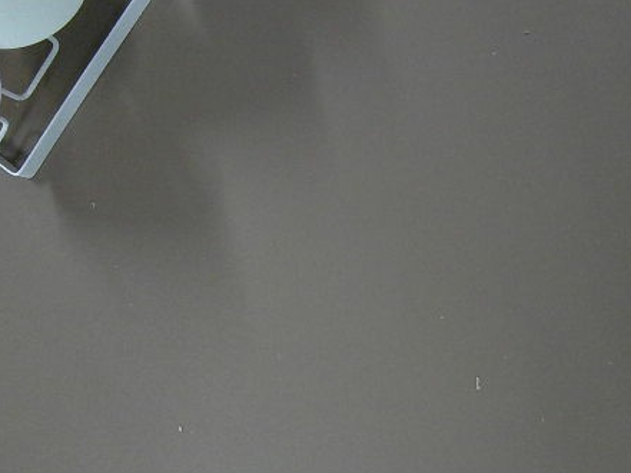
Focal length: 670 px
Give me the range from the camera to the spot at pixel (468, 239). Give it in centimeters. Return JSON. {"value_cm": 38.9}
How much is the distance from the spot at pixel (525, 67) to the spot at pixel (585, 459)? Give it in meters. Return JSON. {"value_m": 0.231}
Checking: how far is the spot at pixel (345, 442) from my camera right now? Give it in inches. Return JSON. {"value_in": 15.7}
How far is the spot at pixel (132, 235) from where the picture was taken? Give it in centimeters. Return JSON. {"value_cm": 43.4}
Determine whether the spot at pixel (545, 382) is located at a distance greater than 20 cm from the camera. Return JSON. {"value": true}
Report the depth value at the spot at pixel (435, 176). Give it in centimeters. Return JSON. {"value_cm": 39.5}
